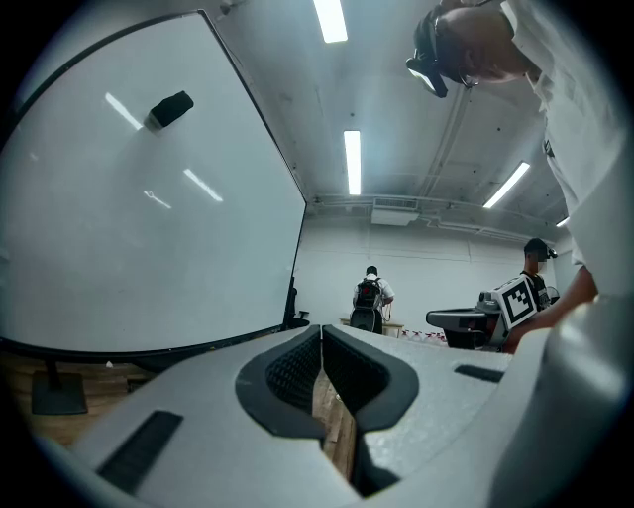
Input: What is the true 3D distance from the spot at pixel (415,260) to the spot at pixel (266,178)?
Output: 387.9 cm
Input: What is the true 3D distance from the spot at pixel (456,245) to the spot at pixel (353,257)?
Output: 290.2 cm
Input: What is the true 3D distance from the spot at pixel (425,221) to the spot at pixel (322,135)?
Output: 344.1 cm
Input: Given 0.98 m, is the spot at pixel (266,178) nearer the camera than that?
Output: Yes
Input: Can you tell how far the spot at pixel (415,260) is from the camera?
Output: 339.7 cm
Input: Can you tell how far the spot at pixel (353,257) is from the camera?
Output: 379.5 cm
